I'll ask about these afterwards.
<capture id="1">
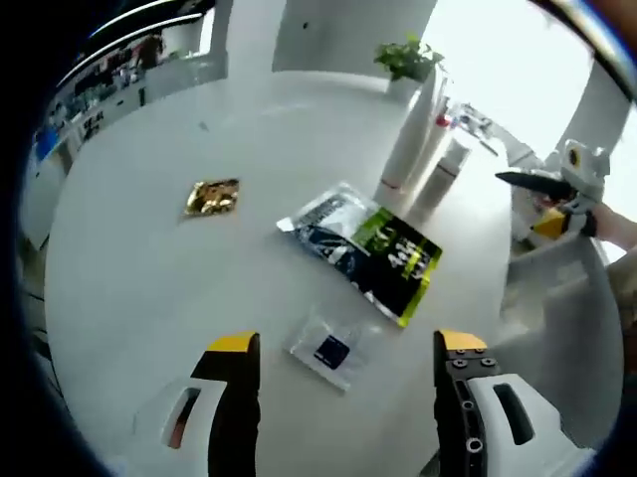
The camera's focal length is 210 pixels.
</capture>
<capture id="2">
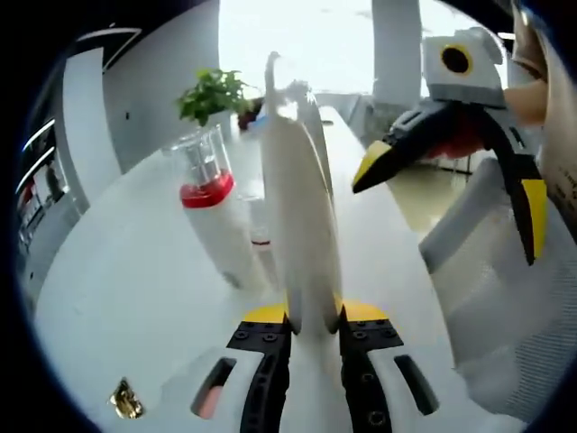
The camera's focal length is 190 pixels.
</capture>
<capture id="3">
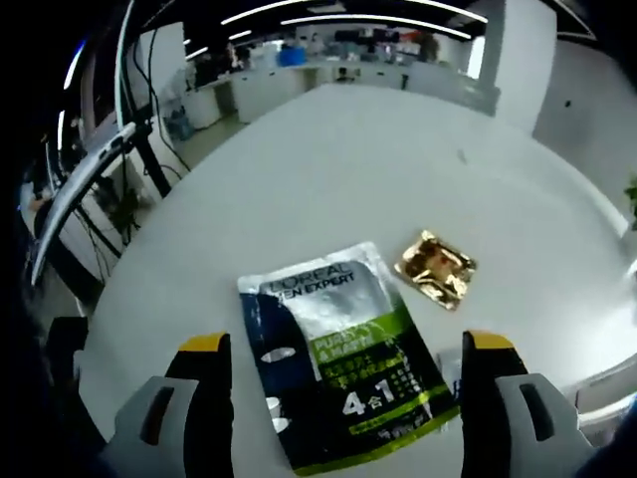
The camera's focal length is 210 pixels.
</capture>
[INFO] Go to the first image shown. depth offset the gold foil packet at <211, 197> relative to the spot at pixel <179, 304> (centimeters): 7.4
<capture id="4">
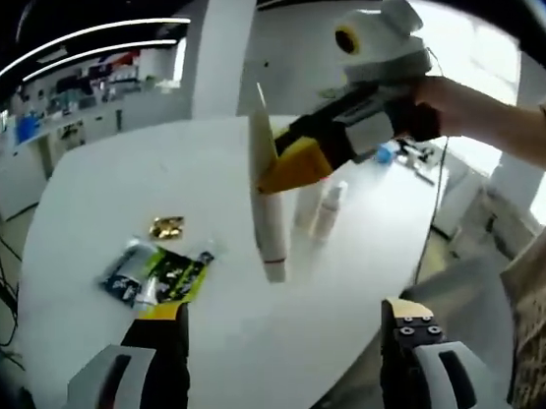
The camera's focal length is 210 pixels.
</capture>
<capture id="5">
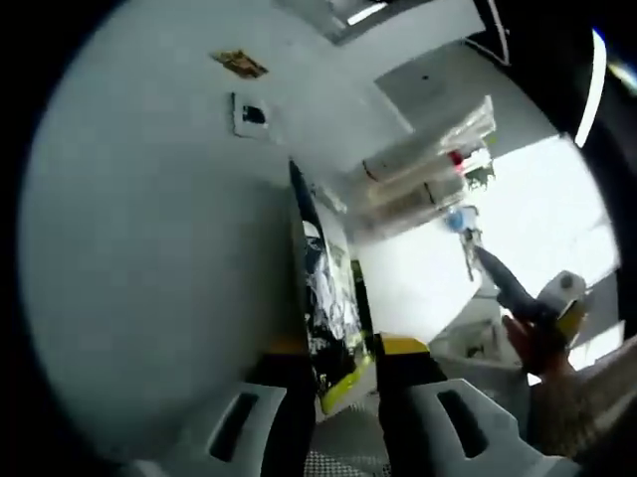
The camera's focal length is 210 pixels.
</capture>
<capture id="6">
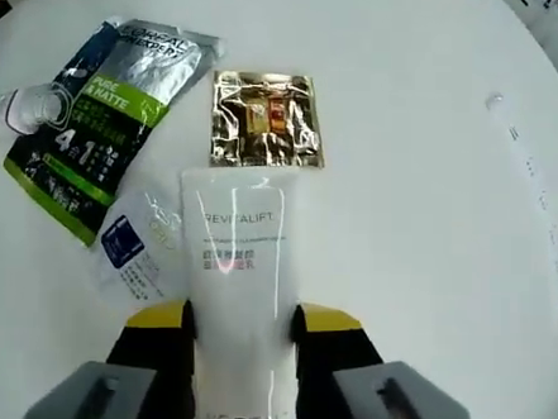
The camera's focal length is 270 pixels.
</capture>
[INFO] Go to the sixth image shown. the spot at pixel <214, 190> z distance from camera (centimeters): 13.1
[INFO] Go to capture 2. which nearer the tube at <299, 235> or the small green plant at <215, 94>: tube
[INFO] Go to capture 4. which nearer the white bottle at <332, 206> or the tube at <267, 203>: tube
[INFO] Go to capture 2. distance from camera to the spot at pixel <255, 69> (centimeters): 159.6
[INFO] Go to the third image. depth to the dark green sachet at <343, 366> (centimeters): 12.0
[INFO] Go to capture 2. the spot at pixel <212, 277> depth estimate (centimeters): 21.0
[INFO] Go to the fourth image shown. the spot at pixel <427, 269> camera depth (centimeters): 131.0
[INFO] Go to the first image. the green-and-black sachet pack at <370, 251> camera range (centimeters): 20.9
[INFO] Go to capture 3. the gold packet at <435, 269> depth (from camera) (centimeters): 16.7
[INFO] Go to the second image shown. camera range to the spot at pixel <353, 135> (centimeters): 64.6
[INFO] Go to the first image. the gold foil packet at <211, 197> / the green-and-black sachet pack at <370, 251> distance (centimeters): 19.2
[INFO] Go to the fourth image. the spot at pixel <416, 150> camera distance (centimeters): 104.7
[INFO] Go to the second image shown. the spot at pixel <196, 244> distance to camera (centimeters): 25.6
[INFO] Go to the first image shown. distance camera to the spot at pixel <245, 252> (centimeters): 18.3
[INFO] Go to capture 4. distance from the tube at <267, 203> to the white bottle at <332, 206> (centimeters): 18.8
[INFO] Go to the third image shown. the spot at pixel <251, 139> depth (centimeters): 33.1
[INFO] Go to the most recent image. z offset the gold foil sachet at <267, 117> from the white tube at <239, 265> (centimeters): 3.3
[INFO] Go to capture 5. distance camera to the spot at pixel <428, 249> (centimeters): 41.3
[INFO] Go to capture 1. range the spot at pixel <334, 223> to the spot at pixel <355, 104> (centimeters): 52.2
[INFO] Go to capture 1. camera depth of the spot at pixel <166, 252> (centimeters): 15.9
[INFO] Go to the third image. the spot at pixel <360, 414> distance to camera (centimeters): 10.0
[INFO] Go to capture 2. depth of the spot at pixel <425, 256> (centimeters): 22.5
